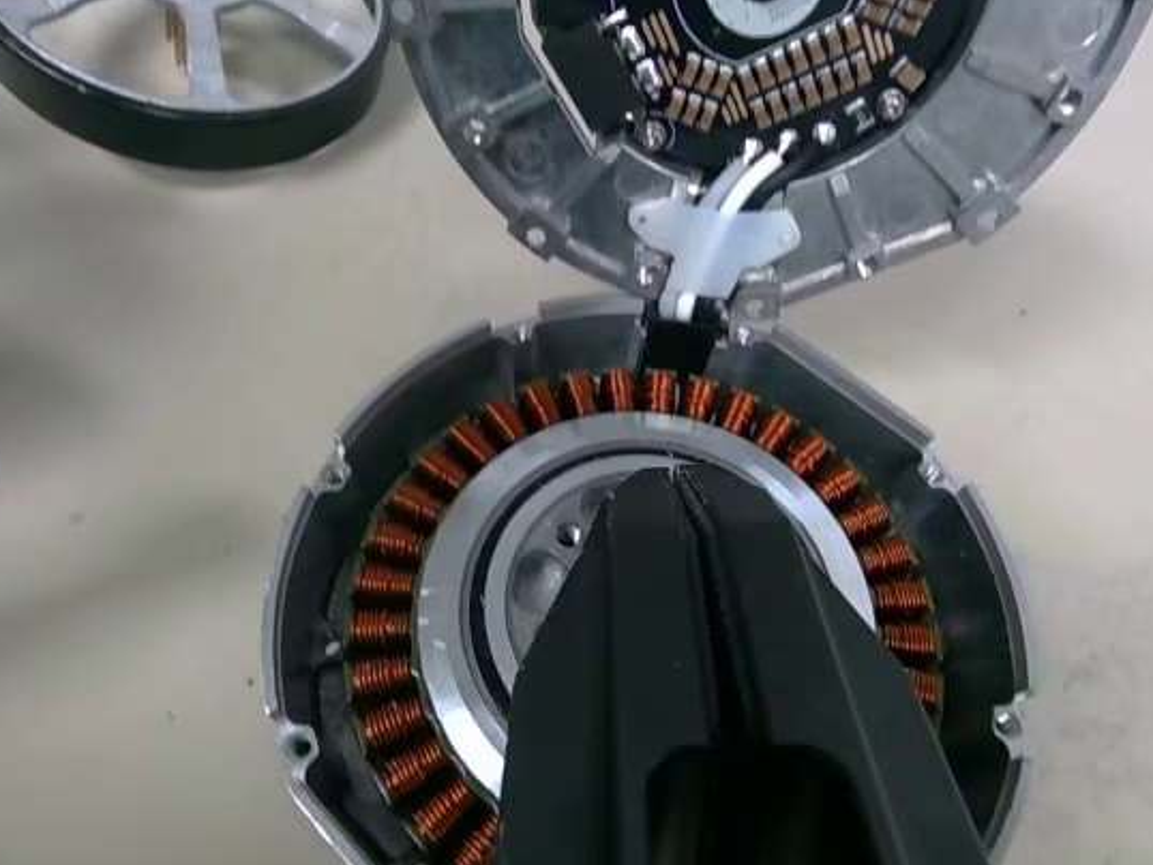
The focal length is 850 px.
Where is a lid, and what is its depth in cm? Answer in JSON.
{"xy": [909, 48], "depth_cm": 11.4}
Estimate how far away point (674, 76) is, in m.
0.117
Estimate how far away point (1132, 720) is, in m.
0.135
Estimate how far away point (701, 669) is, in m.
0.063
